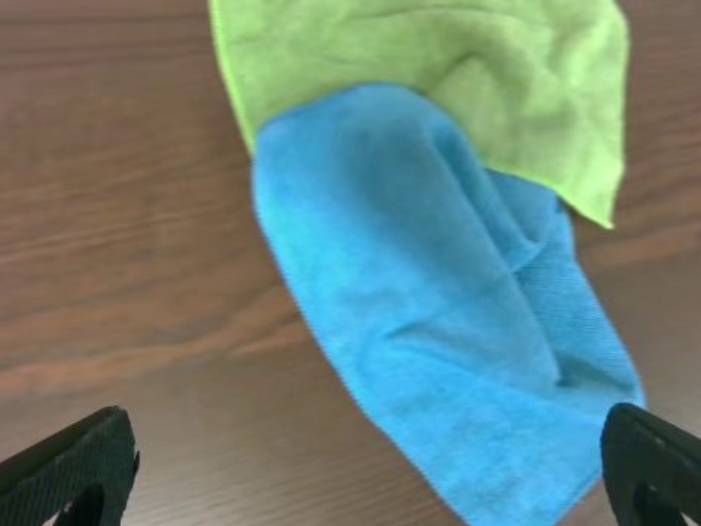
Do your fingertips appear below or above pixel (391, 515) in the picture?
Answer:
above
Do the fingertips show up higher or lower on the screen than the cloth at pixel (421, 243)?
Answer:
lower
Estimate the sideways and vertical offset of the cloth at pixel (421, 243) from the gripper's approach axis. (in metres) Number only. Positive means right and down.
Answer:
(0.034, 0.033)
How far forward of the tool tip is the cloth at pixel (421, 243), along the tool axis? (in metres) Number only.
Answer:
0.187
